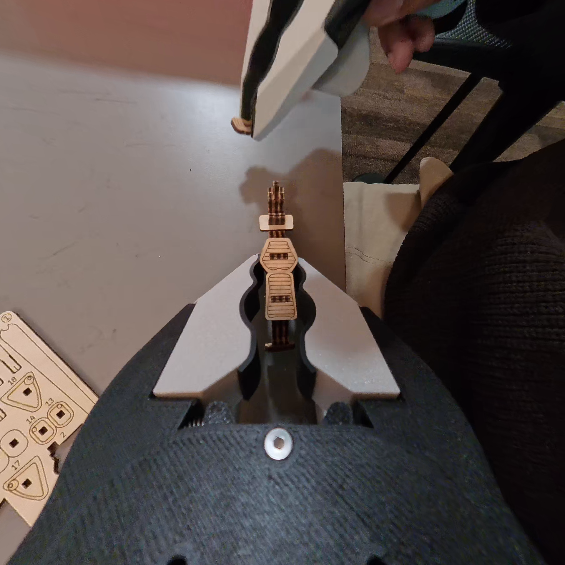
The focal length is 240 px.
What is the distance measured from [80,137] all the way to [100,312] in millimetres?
124

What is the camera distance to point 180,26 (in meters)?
0.198

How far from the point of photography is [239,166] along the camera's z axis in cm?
17.4

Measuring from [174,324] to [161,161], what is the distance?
13.7 centimetres

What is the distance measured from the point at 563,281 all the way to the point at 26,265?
11.65 inches

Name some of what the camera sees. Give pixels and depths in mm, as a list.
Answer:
- smooth grey table [122, 183]: 159 mm
- slim wooden model [277, 263]: 119 mm

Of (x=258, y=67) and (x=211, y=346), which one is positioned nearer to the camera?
(x=211, y=346)

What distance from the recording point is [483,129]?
292 mm

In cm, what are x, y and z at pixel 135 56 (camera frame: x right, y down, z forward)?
(-11.5, -17.7, 18.5)

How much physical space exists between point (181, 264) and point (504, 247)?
0.670 feet

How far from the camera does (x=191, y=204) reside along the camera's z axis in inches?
6.37

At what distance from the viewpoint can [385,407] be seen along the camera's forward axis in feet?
0.200

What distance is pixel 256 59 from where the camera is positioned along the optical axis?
0.135m

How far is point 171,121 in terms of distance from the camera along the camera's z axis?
0.575 ft

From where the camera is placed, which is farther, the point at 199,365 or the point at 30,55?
the point at 30,55

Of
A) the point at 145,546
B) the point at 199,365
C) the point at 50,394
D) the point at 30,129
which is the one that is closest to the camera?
the point at 145,546

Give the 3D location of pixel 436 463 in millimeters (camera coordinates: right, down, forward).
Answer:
(33, 39, 51)

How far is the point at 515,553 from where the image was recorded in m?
0.040
